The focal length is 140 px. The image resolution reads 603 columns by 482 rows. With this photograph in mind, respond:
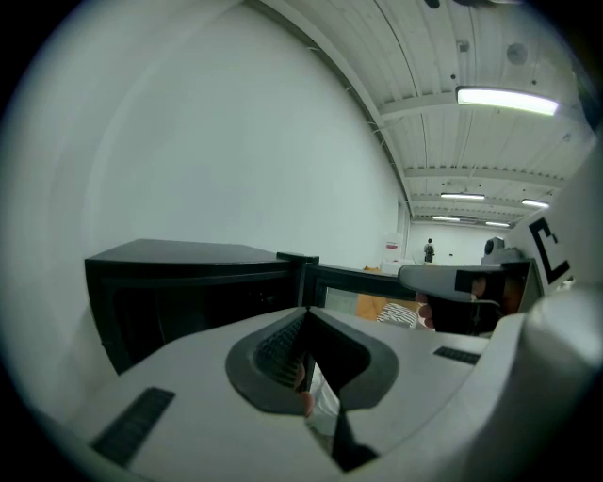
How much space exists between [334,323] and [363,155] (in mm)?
1716

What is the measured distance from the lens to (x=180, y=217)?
387mm

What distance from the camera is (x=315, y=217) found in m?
0.878

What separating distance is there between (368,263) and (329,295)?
64.04 inches

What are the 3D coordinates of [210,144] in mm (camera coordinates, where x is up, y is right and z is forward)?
(351, -345, 417)

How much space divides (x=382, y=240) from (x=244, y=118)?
2.260 metres

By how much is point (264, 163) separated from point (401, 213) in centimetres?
400.0

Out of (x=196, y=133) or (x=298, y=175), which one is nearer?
(x=196, y=133)

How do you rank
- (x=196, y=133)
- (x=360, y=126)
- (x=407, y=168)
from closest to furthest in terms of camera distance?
(x=196, y=133) → (x=360, y=126) → (x=407, y=168)

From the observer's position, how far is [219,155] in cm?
44.9

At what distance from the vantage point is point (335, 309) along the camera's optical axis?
29.0 centimetres

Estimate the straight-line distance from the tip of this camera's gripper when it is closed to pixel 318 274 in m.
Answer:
0.171

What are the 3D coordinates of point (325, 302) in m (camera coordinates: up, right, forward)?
(-0.141, 0.048, 0.293)

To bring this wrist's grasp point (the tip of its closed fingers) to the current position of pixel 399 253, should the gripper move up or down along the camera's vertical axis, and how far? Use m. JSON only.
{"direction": "down", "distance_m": 0.191}

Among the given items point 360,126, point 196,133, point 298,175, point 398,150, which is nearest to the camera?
point 196,133

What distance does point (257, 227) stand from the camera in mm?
610

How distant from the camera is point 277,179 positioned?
2.145ft

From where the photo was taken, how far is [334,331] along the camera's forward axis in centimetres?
7.5

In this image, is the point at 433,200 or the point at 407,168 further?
the point at 433,200

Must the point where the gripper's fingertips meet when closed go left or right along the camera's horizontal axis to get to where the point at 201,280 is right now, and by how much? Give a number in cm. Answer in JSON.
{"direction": "left", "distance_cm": 15.4}

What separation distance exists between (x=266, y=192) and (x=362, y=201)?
1.111m

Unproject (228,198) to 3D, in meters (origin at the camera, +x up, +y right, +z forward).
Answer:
(0.156, -0.290, 0.503)

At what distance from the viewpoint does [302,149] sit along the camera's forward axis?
74.9cm

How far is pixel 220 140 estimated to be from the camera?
44.1 cm

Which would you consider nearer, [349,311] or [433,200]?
[349,311]

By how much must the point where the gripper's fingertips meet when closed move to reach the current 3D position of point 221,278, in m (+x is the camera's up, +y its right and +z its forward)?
(-0.008, -0.133, 0.086)

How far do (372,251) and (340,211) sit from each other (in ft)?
3.296
